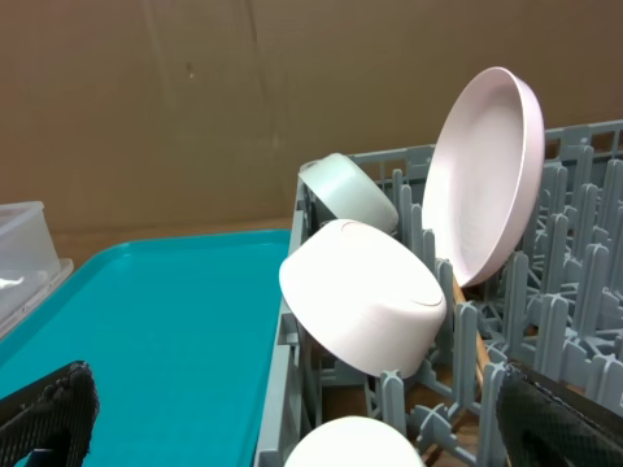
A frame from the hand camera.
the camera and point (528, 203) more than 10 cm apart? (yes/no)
yes

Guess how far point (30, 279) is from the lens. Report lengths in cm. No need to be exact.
51 cm

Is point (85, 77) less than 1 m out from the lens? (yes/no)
yes

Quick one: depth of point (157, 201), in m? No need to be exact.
0.68 m

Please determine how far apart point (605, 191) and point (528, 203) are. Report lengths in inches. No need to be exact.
12 in

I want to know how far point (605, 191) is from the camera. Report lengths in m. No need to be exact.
0.49 m

